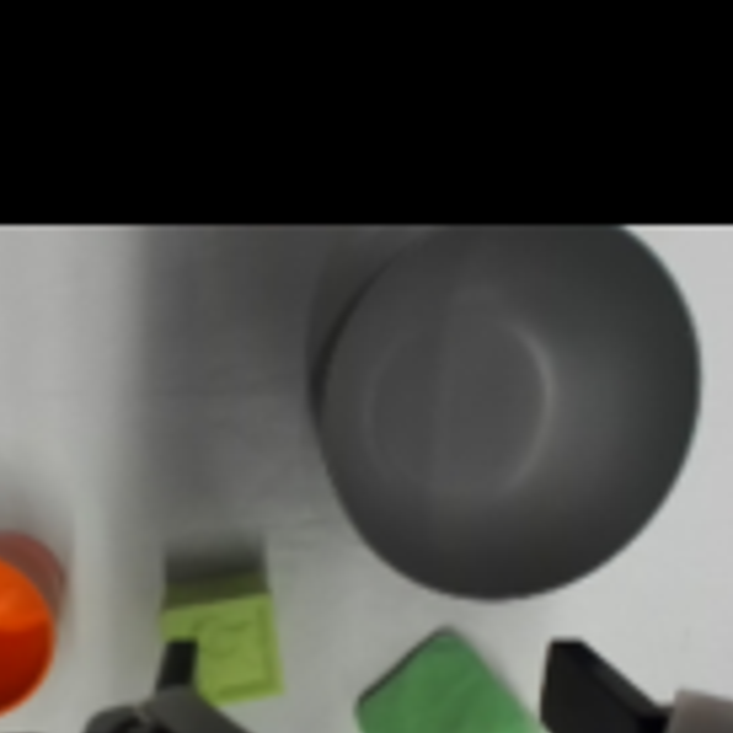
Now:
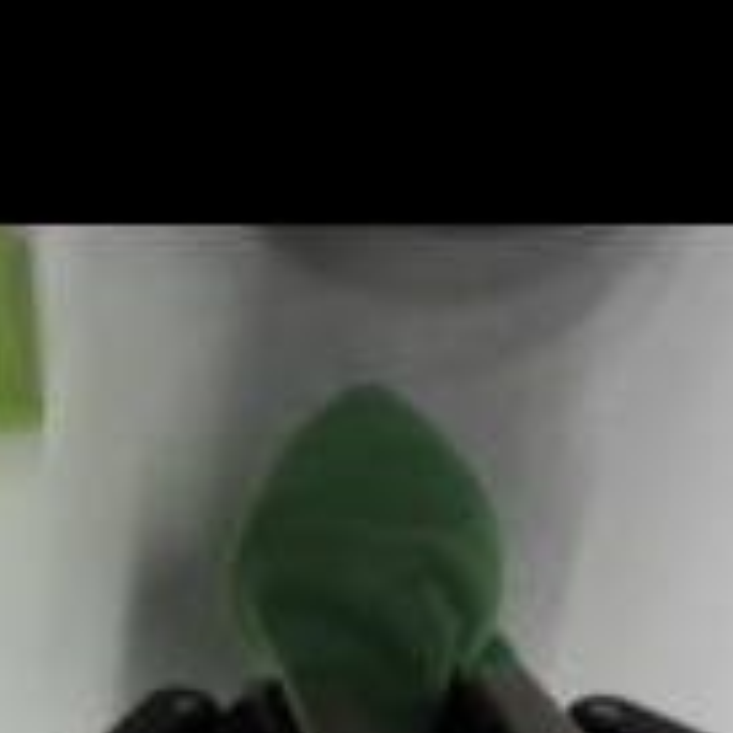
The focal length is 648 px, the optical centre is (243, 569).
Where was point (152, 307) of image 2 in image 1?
[322, 591]
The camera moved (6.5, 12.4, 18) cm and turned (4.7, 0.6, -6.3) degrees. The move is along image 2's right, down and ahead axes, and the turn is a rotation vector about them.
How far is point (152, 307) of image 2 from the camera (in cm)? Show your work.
Same point in image 1: (322, 591)
Lens distortion: small
Corrected for the turn = (322, 591) rotated by (-4.7, -0.6, 6.3) degrees = (310, 653)
Shift in y = 653 - 307 = 346 px
Pixels from centre = 653 - 569 = 84 px
Depth = (focal length * move down - pixels from centre * move ahead) / shift = (648 * 12.4 - 84 * 18) / 346 = (8035.2 - 1512) / 346 = 6523.2 / 346 = 18.9 cm
